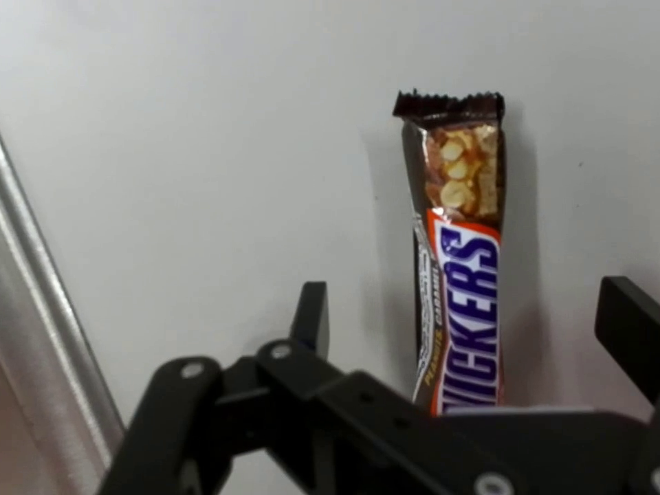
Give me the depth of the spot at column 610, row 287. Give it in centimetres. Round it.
15 cm
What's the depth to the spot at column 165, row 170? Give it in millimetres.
172 mm
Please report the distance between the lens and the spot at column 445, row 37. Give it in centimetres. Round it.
16 cm
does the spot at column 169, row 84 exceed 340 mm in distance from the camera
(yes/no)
No
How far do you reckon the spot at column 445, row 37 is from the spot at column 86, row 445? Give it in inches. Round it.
8 in
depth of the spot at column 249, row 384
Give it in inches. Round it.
5 in
